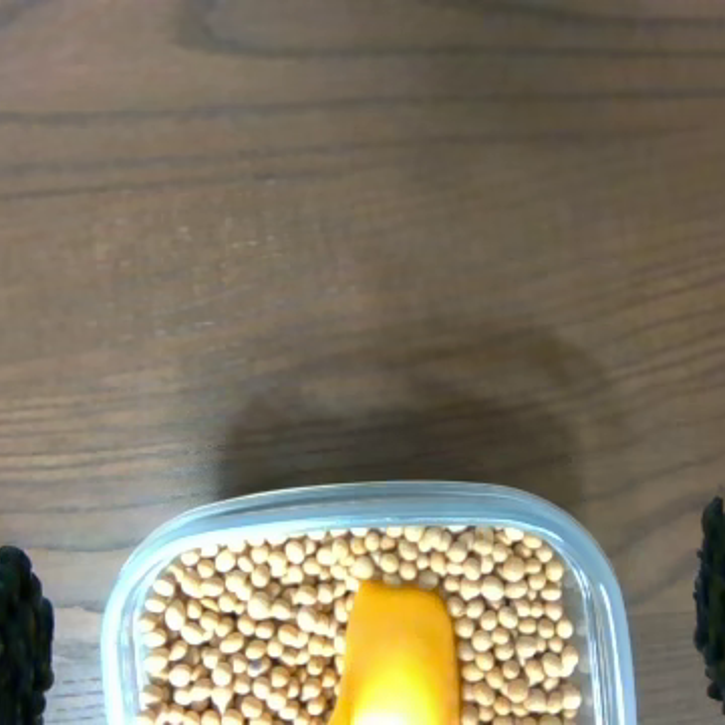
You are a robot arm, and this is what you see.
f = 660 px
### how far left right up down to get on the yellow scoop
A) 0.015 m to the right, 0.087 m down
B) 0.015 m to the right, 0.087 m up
A

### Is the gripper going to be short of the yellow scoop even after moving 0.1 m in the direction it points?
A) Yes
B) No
B

